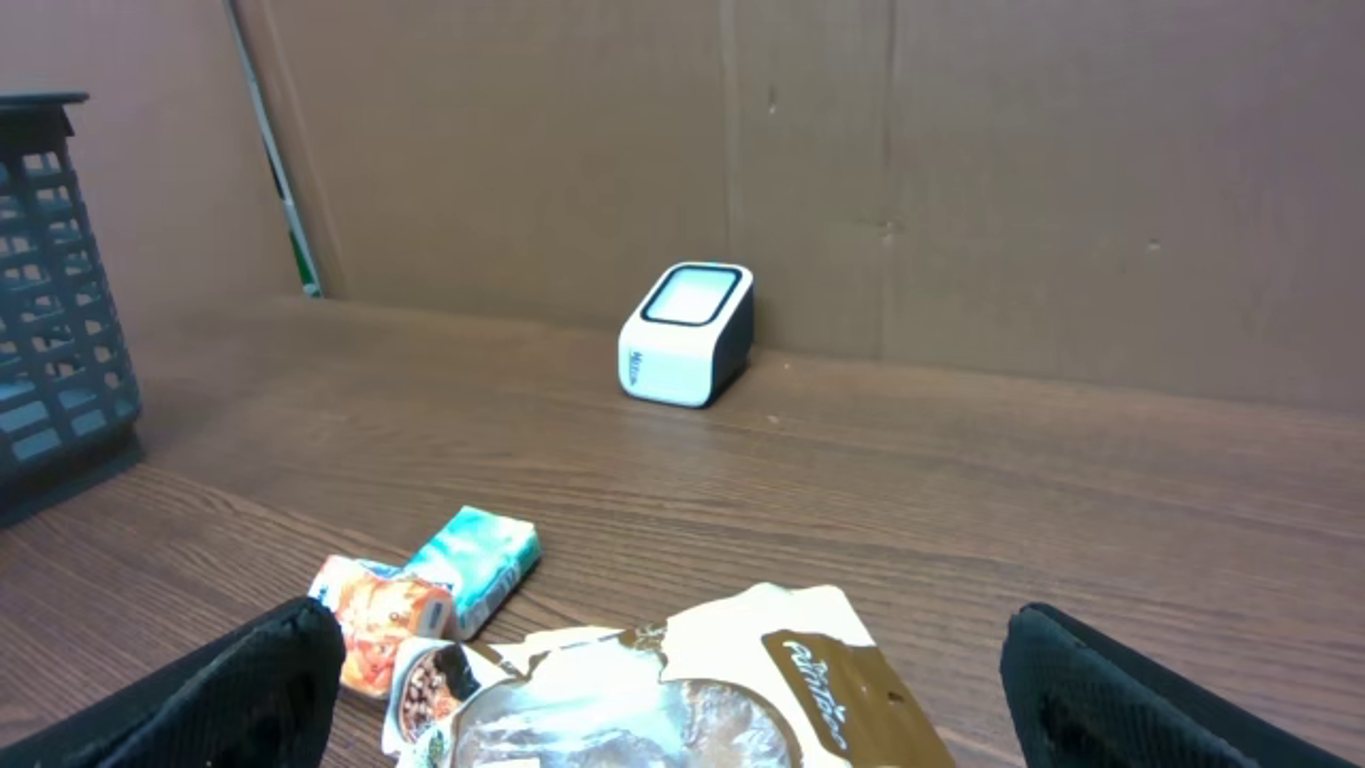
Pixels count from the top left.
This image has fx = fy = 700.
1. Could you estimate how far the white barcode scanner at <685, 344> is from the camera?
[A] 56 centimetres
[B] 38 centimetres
[A] 56 centimetres
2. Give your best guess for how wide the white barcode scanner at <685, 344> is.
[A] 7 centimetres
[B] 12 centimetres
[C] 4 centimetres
[B] 12 centimetres
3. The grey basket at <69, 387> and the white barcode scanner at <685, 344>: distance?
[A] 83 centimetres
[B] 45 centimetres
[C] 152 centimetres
[B] 45 centimetres
